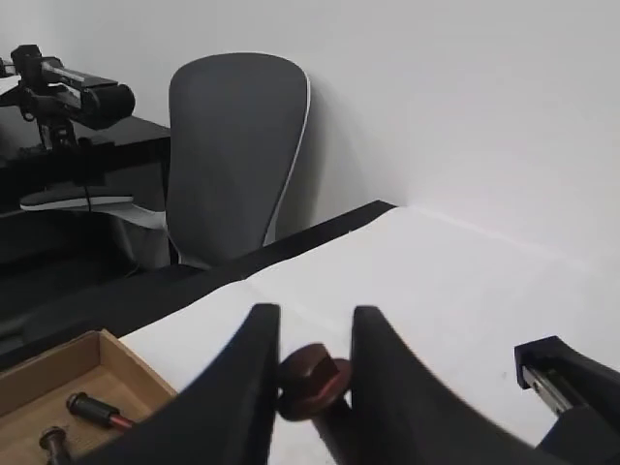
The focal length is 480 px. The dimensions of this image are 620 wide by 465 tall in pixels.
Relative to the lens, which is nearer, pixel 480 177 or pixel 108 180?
pixel 480 177

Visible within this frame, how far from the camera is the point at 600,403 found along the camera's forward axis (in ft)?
0.566

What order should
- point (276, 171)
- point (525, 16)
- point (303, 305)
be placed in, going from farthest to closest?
point (276, 171)
point (525, 16)
point (303, 305)

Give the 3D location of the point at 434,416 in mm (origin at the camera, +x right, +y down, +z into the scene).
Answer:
(18, 30, 71)

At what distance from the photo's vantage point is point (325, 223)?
2.782 ft

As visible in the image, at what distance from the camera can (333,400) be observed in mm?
110

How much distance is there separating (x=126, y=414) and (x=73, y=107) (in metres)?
0.854

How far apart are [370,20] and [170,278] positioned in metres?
0.817

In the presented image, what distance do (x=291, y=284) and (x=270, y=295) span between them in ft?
0.129

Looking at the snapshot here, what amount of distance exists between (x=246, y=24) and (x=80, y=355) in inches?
32.65

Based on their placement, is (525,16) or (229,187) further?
(229,187)

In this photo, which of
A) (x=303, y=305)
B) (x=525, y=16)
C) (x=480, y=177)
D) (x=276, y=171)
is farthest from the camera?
(x=276, y=171)

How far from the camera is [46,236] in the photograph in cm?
224.0

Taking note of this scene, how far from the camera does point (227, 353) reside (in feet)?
0.297

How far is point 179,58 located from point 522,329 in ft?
3.662

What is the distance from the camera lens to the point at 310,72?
0.994 m

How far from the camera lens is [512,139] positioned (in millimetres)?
750

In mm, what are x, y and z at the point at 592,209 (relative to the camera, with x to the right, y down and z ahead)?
(408, -3, 701)

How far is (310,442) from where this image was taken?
422 mm

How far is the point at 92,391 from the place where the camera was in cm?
47.4

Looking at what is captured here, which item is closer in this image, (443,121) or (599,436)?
(599,436)

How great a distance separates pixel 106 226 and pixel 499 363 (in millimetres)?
1922

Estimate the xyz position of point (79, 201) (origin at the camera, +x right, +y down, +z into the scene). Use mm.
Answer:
(-562, -24, 1172)
